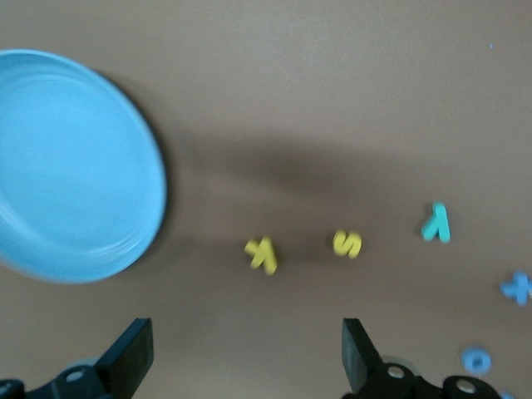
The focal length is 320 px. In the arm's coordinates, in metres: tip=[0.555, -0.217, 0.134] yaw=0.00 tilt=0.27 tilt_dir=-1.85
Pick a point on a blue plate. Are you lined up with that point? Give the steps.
Blue plate: pixel (84, 186)
Going straight down, the gripper lands at: (268, 220)
Offset right in the image ≈ -0.164 m
Offset up in the image ≈ 0.034 m
Image right, in the arm's axes = (cos(yaw), sin(yaw)) = (cos(0.00), sin(0.00)) = (1.000, 0.000)
Image up, in the arm's axes = (-sin(yaw), cos(yaw)) = (0.000, 1.000)
Move = offset right · image right + offset up · image up = -0.164 · (1.000, 0.000) + 0.034 · (0.000, 1.000) = (-0.164, 0.034) m
Goal = tip + move = (0.555, -0.217) + (-0.164, 0.034) = (0.391, -0.183) m
Distance to move = √((-0.164)² + 0.034²) = 0.167 m
Lined up (within 0.02 m)? 0.167 ≥ 0.02, so no
